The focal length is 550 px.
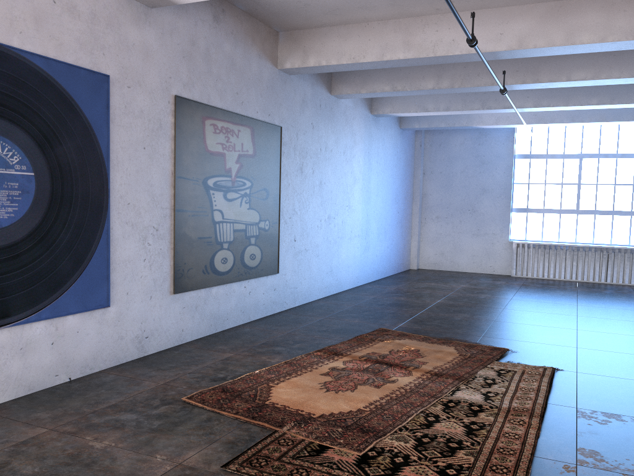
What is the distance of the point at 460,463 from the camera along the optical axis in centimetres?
338

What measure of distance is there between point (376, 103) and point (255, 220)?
493cm

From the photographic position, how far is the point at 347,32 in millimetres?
7230

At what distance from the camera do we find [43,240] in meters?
4.44

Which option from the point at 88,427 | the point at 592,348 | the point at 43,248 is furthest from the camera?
the point at 592,348

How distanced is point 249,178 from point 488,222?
27.2ft

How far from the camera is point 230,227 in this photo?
6.81 m

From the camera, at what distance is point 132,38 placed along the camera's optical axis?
5198 mm

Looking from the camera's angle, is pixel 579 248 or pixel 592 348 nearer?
pixel 592 348

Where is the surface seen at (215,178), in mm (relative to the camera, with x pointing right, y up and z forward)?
(-1476, 849, 6491)

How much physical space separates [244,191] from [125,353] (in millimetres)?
2598

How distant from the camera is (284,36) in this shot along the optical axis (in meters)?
7.60

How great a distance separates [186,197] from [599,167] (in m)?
10.5

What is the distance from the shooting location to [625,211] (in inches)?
500

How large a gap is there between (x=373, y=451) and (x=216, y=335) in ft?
11.4

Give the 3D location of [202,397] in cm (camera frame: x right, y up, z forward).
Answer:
(-110, -118, 438)

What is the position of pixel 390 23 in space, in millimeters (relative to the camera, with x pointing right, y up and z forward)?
(635, 2880, 6989)

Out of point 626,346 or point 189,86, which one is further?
point 626,346

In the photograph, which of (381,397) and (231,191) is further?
(231,191)

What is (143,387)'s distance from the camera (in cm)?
465

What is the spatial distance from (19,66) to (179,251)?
240 centimetres

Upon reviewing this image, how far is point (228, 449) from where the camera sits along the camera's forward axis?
352 centimetres

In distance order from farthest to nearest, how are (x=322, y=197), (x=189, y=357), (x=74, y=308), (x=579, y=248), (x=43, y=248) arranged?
(x=579, y=248) → (x=322, y=197) → (x=189, y=357) → (x=74, y=308) → (x=43, y=248)
